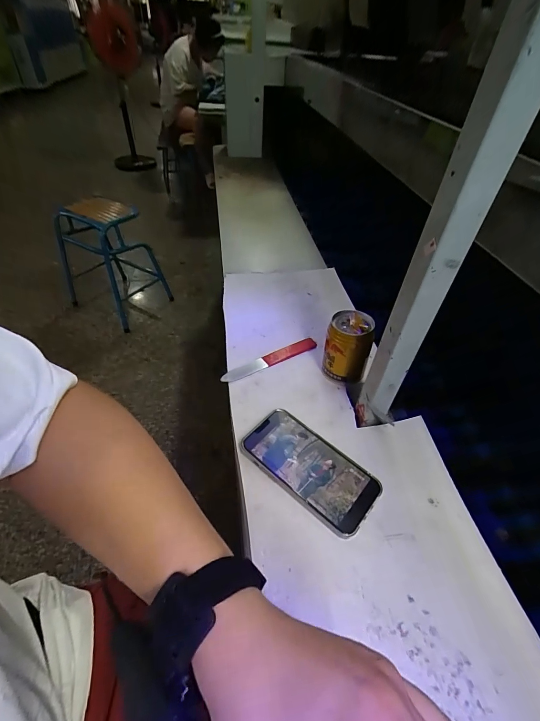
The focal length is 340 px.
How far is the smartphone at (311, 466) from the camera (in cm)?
40.5
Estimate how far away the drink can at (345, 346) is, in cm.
48.7
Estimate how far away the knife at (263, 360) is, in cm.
53.1
